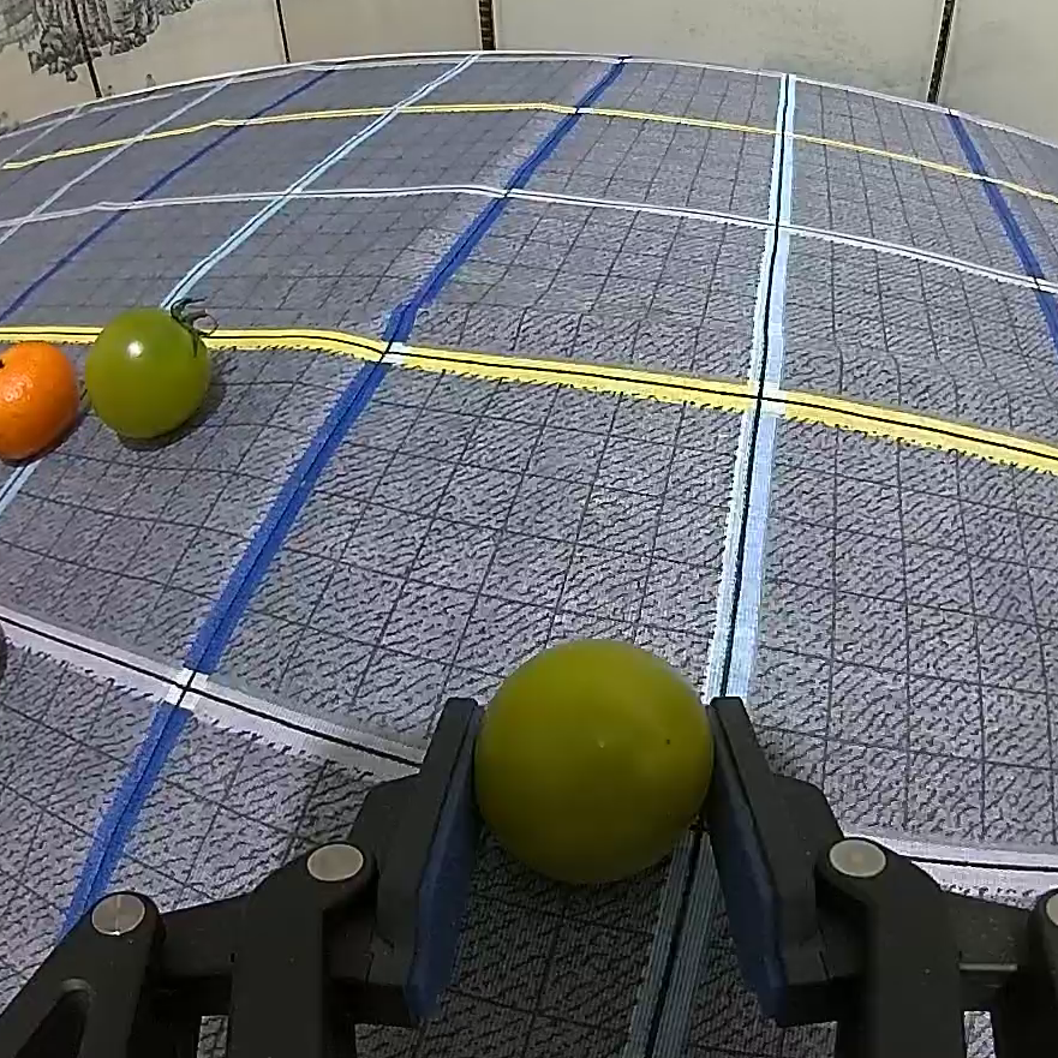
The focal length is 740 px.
Tallying items from right to left across the image, does the yellow-green round fruit at pixel (592,759) get tallied before the green tomato at pixel (148,372)?
Answer:
yes
A vertical line sweeps across the photo from right to left. Which does it reach last, the yellow-green round fruit at pixel (592,759) or the green tomato at pixel (148,372)?
Answer:
the green tomato
If the lens is focused on the green tomato at pixel (148,372), should I tell the photographer to turn the focus nearer or farther to sharpen the yellow-green round fruit at pixel (592,759)?
Answer:
nearer
Assuming identical actual sizes, which would cover more pixels: the yellow-green round fruit at pixel (592,759) or the green tomato at pixel (148,372)?
Answer:
the yellow-green round fruit
